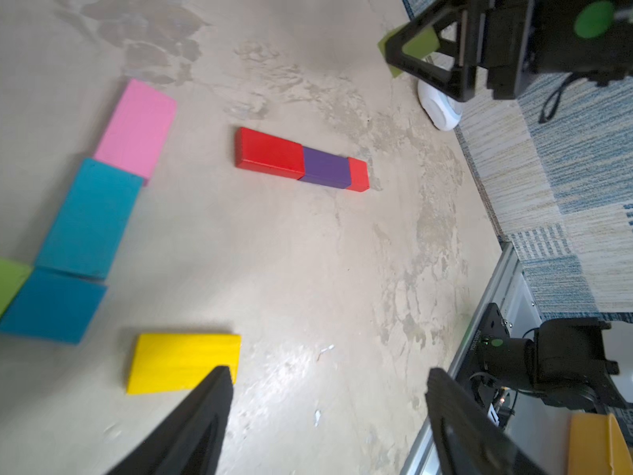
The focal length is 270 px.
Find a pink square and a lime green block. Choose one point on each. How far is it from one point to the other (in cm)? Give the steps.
Pink square: pixel (129, 149), depth ≈ 16.5 cm
Lime green block: pixel (425, 43), depth ≈ 20.8 cm
Gap across the image ≈ 21.9 cm
Depth gap = 20.8 − 16.5 = 4.3 cm
Distance = √(gap across the image² + depth gap²) = √(21.9² + 4.3²) = 22.3 cm
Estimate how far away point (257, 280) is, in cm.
20.8
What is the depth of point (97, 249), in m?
0.143
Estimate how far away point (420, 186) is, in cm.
40.5
